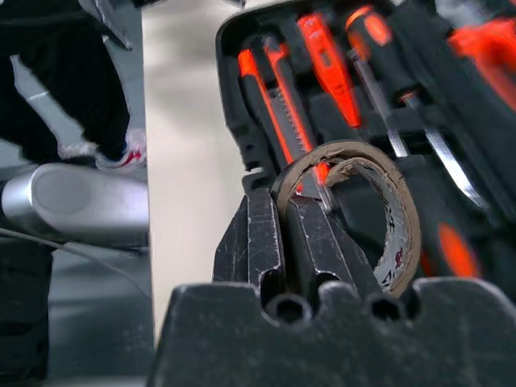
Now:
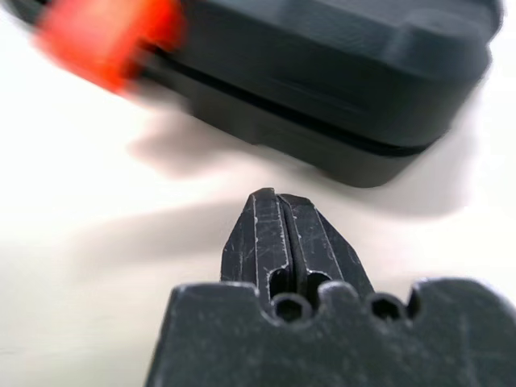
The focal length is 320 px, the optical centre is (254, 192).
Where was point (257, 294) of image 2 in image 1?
on the gripper
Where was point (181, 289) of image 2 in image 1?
on the gripper
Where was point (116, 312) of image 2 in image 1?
out of view
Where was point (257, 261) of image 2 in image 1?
on the gripper
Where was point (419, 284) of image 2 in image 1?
on the gripper
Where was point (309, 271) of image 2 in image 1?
on the gripper
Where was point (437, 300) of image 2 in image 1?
on the gripper
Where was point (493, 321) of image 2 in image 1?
on the gripper
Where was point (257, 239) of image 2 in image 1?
on the gripper
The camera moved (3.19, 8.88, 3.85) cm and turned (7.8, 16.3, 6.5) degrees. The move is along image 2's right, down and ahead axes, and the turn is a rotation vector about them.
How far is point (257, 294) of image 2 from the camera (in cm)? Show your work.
Same point in image 1: it moves with the camera, so can't triangulate
Depth by eye ≈ 5.1 cm
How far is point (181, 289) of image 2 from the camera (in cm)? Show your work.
Same point in image 1: it moves with the camera, so can't triangulate
Depth by eye ≈ 5.1 cm
